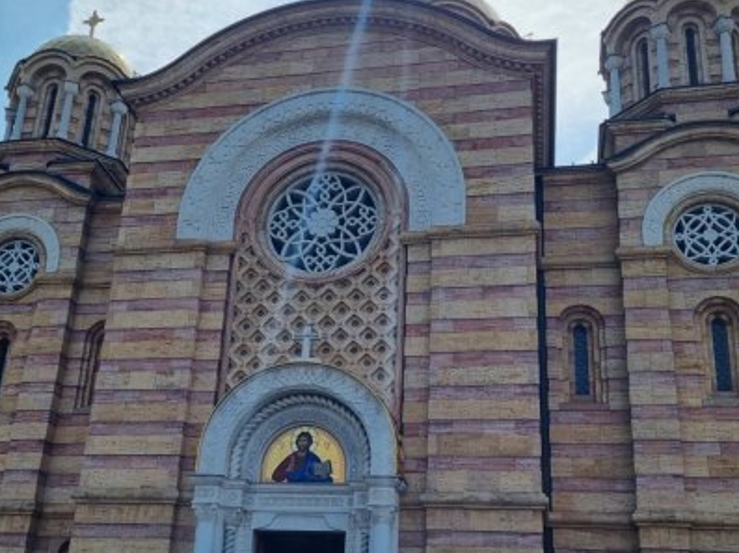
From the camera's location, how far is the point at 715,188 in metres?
15.9

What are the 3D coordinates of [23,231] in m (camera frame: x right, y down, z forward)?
(-7.28, -0.94, 17.95)

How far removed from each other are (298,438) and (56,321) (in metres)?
5.97

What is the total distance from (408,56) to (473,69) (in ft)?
4.16

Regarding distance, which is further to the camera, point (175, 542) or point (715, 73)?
point (715, 73)

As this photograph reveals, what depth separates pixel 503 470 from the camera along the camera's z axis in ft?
43.4

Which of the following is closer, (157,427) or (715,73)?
(157,427)

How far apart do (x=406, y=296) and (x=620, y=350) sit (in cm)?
379

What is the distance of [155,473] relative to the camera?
1410cm

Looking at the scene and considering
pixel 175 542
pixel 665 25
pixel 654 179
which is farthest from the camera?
pixel 665 25

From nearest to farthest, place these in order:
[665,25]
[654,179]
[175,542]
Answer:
[175,542], [654,179], [665,25]

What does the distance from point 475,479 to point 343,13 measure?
30.8 feet

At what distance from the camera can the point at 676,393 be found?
14490 millimetres

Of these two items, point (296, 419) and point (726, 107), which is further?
point (726, 107)

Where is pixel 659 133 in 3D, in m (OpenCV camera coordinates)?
(5.22, -2.57, 16.26)

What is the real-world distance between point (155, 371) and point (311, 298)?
303cm

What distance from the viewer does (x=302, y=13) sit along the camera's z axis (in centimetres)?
1743

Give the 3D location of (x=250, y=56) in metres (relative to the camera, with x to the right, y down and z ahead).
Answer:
(-2.40, -4.37, 17.56)

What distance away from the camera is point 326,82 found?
17.0 m

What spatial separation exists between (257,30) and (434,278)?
6.53 m

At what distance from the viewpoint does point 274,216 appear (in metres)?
16.4

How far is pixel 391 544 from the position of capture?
1292 cm

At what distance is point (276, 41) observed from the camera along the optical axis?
17.6 meters
